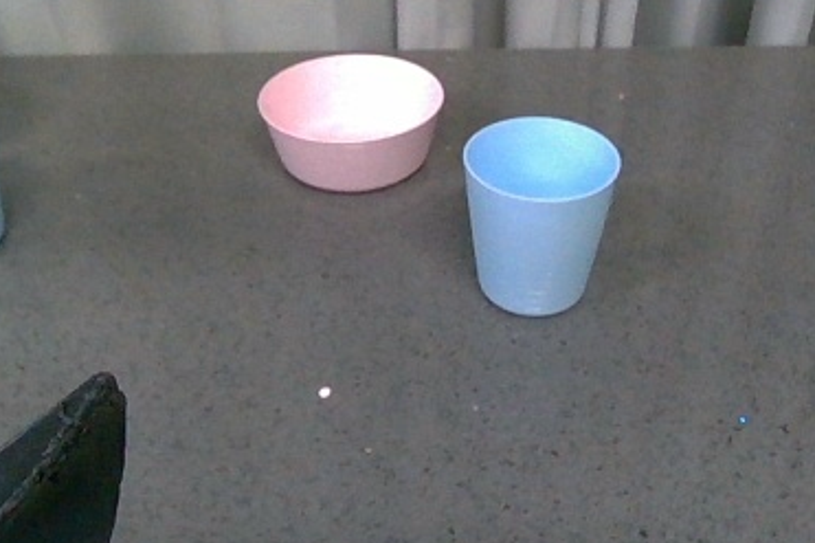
Query: What does the blue cup at (539,174) measure lengthwise? Answer in centimeters. Just the number.
Result: 10.4
Query: Looking at the picture, what's the actual width of the blue cup at (539,174)? Answer in centimeters. Just the number.
Result: 6.5
Query: Can you tell how far the blue cup at (539,174) is from the camera? Answer in centimeters. Just the number.
Result: 47.3
